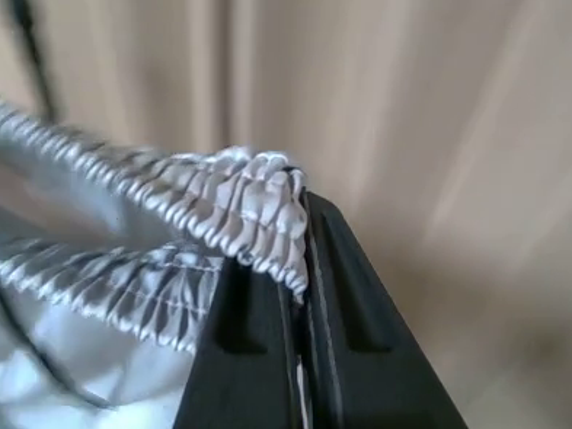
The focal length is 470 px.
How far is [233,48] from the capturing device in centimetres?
61.8

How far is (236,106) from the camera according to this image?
0.686m

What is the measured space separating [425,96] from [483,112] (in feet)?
0.238

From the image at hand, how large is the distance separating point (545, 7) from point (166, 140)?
1.697 feet

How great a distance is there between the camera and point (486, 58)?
1.552 ft

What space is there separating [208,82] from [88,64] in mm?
238

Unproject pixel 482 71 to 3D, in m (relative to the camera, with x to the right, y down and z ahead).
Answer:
(0.191, -0.139, 0.481)

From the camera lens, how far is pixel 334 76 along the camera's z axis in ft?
1.839

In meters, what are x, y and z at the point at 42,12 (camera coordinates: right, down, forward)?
(-0.348, -0.290, 0.663)

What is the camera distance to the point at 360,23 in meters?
0.519

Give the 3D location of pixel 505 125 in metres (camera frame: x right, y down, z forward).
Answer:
(0.227, -0.092, 0.510)

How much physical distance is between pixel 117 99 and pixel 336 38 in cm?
43.9

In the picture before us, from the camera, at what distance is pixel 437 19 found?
1.629 ft

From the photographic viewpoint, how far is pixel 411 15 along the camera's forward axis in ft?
1.681

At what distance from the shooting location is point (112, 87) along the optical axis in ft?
2.564

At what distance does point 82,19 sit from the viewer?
68.8cm
